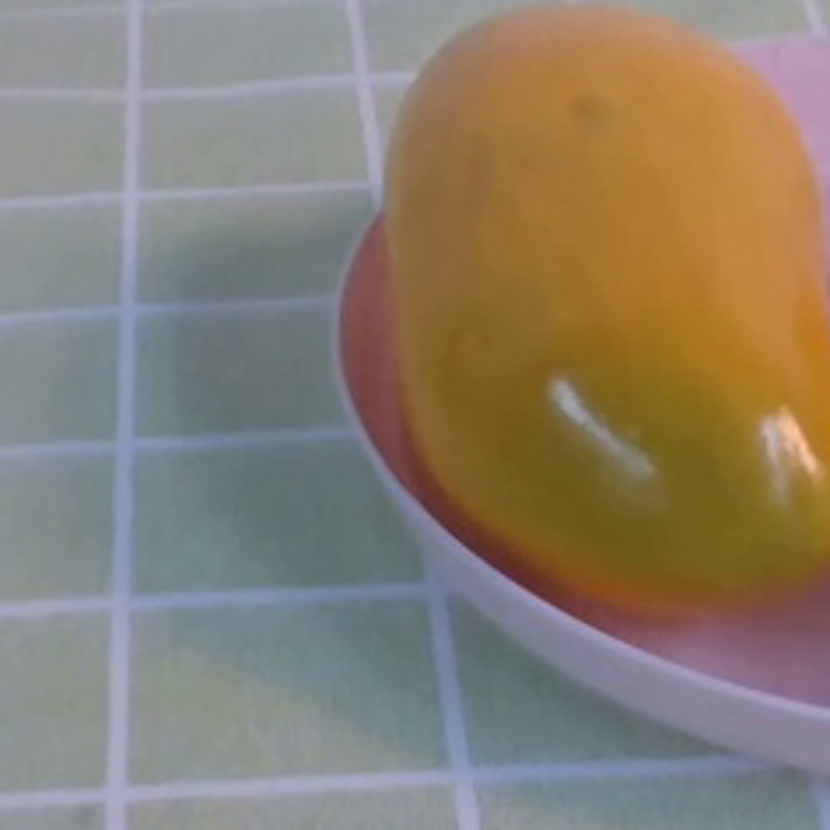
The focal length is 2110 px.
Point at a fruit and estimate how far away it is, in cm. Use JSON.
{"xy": [614, 330], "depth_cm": 28.0}
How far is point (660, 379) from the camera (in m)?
0.28
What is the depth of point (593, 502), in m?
0.28
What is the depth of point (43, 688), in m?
0.31
